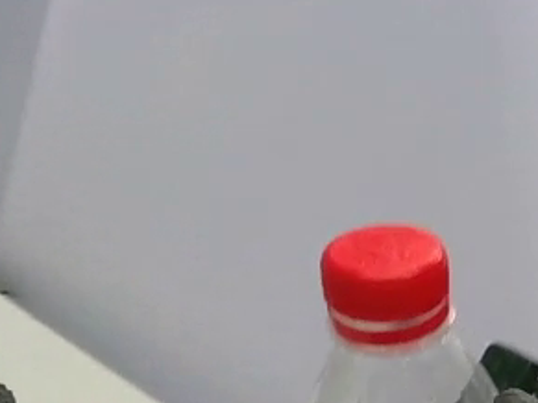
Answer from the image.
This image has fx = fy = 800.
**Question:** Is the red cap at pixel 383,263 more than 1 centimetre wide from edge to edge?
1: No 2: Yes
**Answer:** 2

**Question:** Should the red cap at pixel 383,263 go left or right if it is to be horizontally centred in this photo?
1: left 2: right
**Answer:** 1

